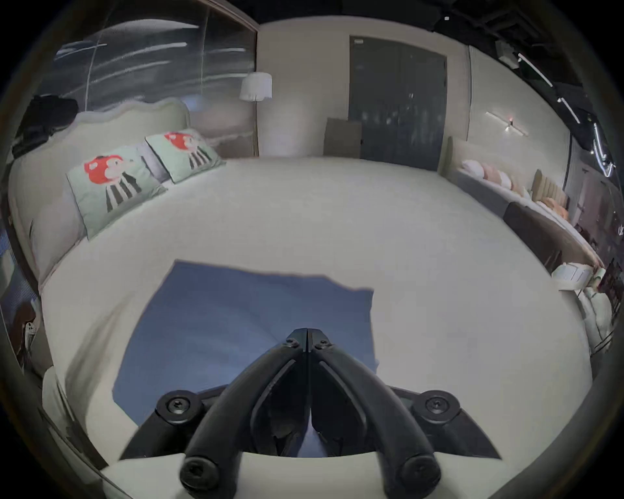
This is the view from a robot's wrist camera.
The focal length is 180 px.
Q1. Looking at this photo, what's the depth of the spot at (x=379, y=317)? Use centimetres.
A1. 18.5

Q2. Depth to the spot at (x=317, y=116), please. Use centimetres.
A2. 214.4

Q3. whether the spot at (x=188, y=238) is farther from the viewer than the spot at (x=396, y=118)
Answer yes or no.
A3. No

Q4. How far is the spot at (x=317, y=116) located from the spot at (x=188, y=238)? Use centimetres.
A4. 262.5

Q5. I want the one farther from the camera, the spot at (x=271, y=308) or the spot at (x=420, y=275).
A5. spot at (x=420, y=275)

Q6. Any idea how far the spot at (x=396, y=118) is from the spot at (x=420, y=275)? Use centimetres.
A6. 277.3

